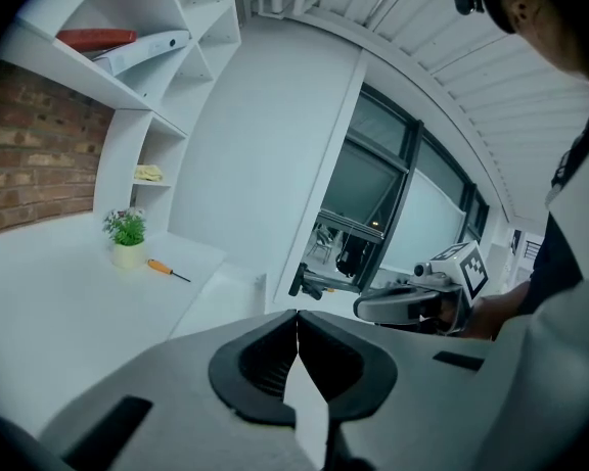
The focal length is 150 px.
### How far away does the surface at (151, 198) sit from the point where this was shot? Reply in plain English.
The surface at (151, 198) is at a depth of 23.9 inches.

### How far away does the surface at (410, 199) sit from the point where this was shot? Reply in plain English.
The surface at (410, 199) is at a depth of 60.7 inches.

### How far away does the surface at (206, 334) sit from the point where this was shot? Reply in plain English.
The surface at (206, 334) is at a depth of 2.5 inches.

